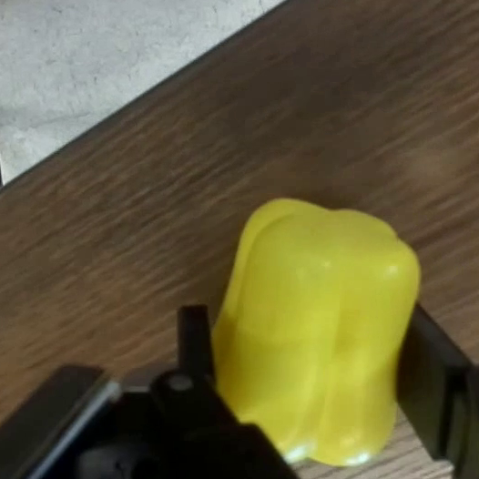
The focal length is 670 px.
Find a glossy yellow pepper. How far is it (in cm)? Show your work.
Location: (325, 276)
Opposite edges: (218, 316), (399, 350)
Size in pixels = sqrt((399 - 218)^2 + (350 - 316)^2) = 184 px
Physical size: about 4.2 cm
Distance = focal length * physical size / size in pixels = 670 * 4.2 / 184 = 15.3 cm
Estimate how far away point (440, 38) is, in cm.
15.5
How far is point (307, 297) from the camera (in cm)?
14.4
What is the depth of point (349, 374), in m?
0.151
